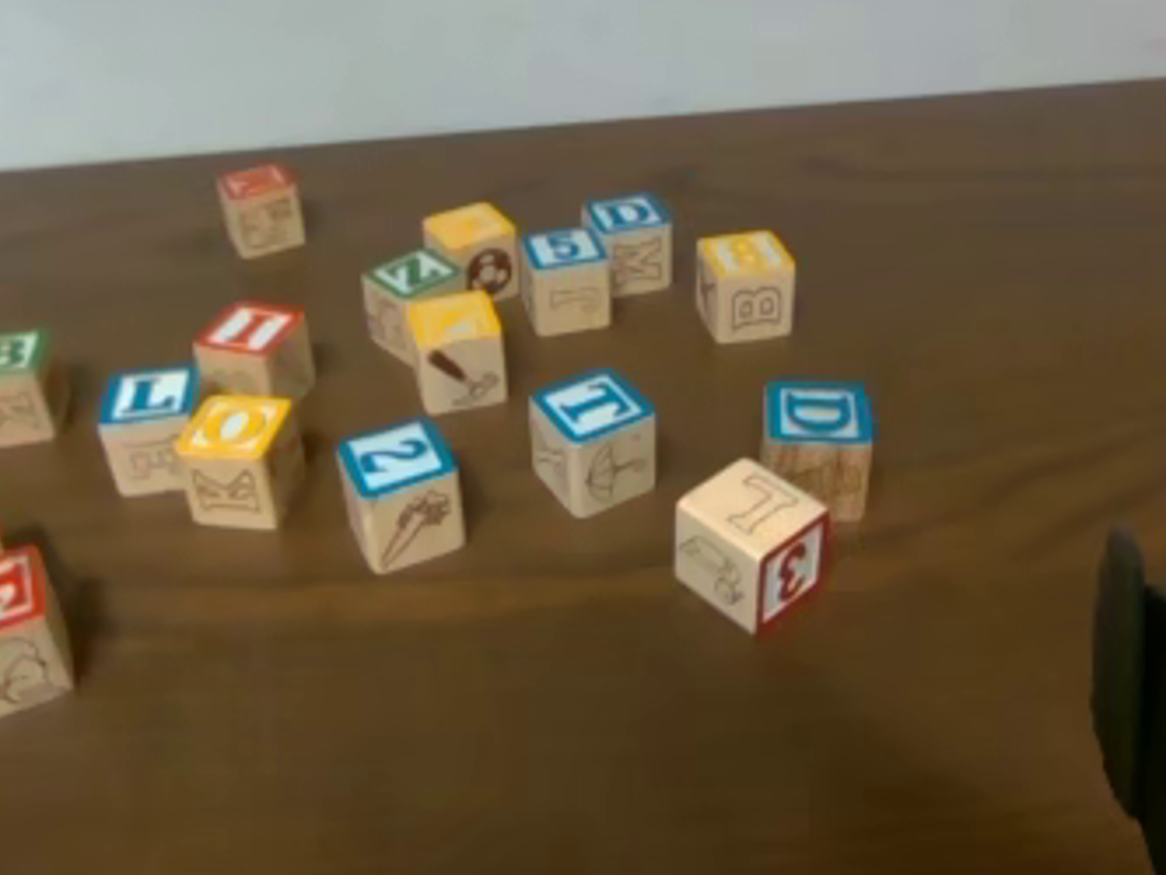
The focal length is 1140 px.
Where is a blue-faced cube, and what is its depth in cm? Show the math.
Location: (586, 414)
Endpoints: (591, 372), (591, 512)
Apparent span = 512 - 372 = 140 px
Real span ≈ 4.4 cm
Distance from the camera = focal length × real span / apparent span = 1140 × 4.4 / 140 = 35.8 cm
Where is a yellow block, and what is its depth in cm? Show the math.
Location: (236, 421)
Endpoints: (190, 427), (281, 427)
Apparent span = 281 - 190 = 91 px
Real span ≈ 2.9 cm
Distance from the camera = focal length × real span / apparent span = 1140 × 2.9 / 91 = 36.3 cm
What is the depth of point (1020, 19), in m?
0.610
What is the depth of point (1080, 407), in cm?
38.4
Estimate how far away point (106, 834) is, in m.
0.270
